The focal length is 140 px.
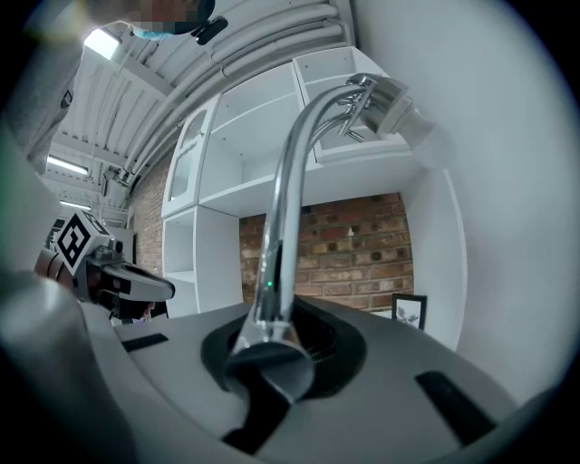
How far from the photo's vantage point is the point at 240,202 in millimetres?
441

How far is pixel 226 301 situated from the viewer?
46.8cm

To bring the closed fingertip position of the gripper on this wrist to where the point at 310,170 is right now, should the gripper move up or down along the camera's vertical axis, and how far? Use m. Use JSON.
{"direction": "up", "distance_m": 0.187}

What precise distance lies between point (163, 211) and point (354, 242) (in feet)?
2.752

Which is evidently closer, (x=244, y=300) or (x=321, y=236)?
(x=321, y=236)

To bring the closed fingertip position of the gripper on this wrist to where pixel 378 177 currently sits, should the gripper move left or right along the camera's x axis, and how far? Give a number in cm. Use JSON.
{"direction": "right", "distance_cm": 24.4}

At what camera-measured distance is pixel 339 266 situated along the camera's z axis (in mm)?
523

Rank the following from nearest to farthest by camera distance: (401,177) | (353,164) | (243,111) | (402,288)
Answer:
(353,164), (401,177), (402,288), (243,111)

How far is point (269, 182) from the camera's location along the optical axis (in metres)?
0.332

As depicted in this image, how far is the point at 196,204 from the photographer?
407 millimetres

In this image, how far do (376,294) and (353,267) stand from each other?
145 millimetres

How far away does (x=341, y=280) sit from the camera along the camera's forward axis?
514 mm

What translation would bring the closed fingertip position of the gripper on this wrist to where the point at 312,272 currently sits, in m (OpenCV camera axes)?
(0.097, 0.123, 0.450)

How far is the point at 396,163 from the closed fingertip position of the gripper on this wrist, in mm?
359

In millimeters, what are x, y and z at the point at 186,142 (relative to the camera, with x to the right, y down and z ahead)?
(-523, -440, 517)

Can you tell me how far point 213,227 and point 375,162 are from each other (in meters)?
0.538

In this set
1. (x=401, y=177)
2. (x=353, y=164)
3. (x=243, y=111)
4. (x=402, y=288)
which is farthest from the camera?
(x=243, y=111)

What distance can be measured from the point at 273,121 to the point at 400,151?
1.495 ft

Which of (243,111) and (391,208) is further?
(243,111)

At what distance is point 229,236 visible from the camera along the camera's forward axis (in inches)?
21.44

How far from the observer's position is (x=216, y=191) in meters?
0.491

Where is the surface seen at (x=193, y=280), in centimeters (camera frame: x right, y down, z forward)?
(-32.3, 16.6, 38.4)

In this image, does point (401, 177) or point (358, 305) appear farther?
point (358, 305)

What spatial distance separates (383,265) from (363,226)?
17.3cm

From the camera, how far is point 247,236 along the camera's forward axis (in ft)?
2.247

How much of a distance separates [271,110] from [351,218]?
20.27 inches

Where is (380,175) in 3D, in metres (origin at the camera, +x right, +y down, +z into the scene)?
(0.236, -0.146, 0.310)
